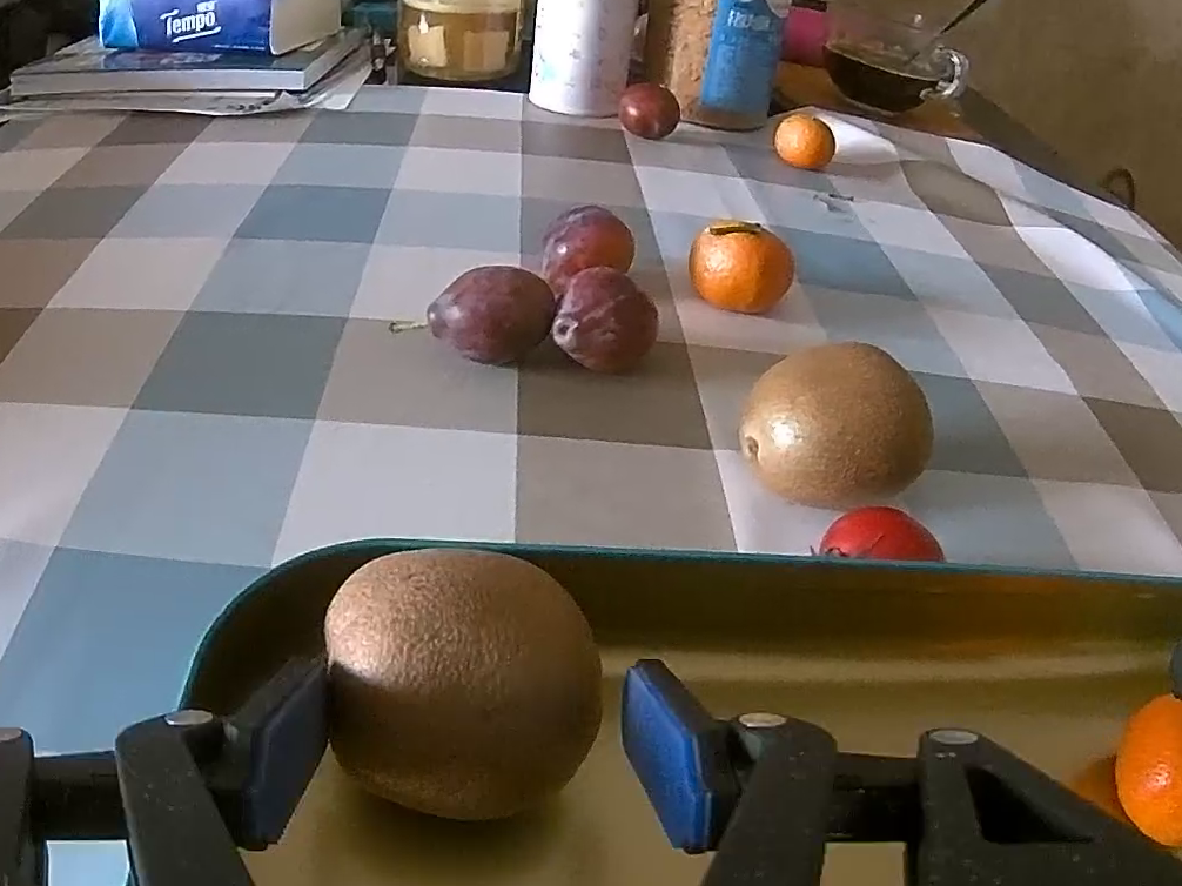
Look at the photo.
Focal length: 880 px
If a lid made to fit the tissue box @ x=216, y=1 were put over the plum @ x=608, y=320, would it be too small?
no
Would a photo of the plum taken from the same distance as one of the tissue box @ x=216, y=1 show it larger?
no
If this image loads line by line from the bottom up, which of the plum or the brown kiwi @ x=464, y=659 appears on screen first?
the brown kiwi
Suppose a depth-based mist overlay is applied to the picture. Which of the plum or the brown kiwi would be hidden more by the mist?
the plum
